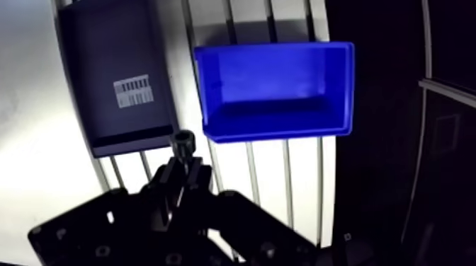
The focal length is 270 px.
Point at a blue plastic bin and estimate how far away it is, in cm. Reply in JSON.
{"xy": [276, 86], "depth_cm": 34.1}
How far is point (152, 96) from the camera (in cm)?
33.3
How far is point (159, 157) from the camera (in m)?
0.374
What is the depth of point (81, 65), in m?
0.312
